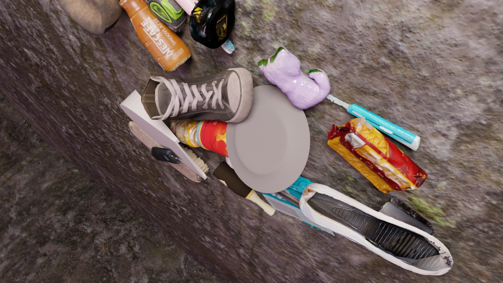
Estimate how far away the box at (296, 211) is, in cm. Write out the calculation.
Edge pixels: (301, 176), (327, 232)
Physical span across the line of sight: about 13.4 cm
Apparent span = sqrt((327 - 301)^2 + (232 - 176)^2) = 62 px
Focal length: about 360 px
Distance = focal length * physical span / apparent span = 360 * 13.4 / 62 = 77.8 cm
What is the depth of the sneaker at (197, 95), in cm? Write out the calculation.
Edge pixels: (141, 95), (252, 95)
Physical span across the line of sight: about 19.0 cm
Apparent span = 252 - 141 = 111 px
Distance = focal length * physical span / apparent span = 360 * 19.0 / 111 = 61.6 cm
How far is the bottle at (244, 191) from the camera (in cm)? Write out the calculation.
Edge pixels: (218, 165), (270, 215)
Physical span across the line of sight: about 18.5 cm
Apparent span = sqrt((270 - 218)^2 + (215 - 165)^2) = 72 px
Distance = focal length * physical span / apparent span = 360 * 18.5 / 72 = 92.5 cm
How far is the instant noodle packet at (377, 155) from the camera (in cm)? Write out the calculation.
Edge pixels: (340, 125), (413, 189)
Physical span across the line of sight: about 14.0 cm
Apparent span = sqrt((413 - 340)^2 + (189 - 125)^2) = 97 px
Distance = focal length * physical span / apparent span = 360 * 14.0 / 97 = 52.0 cm
